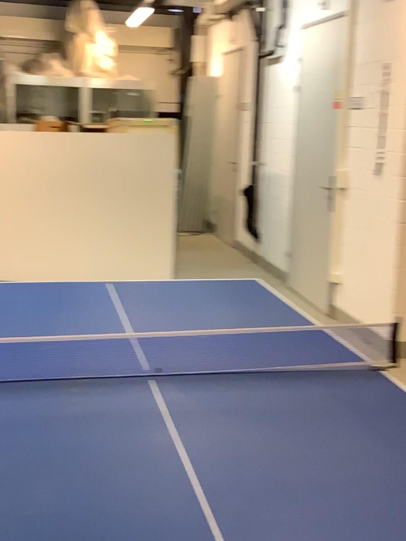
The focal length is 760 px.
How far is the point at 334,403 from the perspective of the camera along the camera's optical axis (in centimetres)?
220

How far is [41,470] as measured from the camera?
5.64ft

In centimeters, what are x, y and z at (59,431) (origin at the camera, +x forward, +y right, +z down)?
(193, -36, 40)

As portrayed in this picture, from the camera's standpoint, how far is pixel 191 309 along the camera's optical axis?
308 centimetres

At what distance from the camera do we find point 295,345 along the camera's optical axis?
2.48 m

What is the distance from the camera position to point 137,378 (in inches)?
89.9

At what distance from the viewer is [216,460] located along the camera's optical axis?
182 cm

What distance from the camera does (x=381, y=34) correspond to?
4811 millimetres

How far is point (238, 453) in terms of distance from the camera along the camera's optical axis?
1861mm

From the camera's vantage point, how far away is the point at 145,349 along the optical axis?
2370mm
